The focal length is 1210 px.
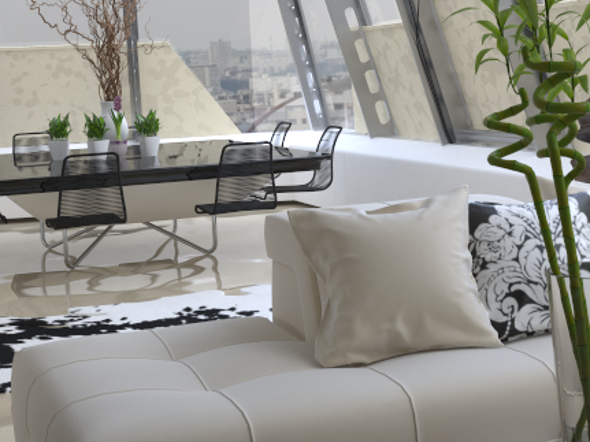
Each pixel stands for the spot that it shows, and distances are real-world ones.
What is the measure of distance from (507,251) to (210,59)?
29.4 feet

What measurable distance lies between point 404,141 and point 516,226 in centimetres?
637

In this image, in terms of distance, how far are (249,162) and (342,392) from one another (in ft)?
15.7

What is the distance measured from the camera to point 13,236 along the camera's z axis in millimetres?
11343

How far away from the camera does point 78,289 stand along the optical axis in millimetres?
8269

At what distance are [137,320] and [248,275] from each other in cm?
146

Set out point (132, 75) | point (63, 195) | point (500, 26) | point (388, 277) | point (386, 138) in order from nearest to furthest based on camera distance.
point (500, 26), point (388, 277), point (63, 195), point (386, 138), point (132, 75)

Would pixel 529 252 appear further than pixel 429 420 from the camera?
Yes

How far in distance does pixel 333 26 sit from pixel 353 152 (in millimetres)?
1609

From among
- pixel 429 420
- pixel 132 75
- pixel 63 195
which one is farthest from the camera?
pixel 132 75

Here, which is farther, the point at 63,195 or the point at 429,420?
the point at 63,195

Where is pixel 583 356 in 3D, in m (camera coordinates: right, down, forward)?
(0.57, 0.27, 2.38)

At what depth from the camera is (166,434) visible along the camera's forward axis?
322 centimetres

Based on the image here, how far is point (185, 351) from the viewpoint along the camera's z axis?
4154 mm

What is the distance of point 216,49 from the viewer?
12.5 metres

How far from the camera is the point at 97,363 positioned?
13.0 feet

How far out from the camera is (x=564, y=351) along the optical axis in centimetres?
241

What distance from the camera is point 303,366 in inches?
149

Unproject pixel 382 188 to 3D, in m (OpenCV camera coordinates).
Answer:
(0.73, -0.27, 10.13)

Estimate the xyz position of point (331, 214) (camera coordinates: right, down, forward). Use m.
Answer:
(0.12, -0.02, 3.96)

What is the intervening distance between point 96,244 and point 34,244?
4.65 ft

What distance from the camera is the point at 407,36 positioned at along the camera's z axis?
30.7 ft
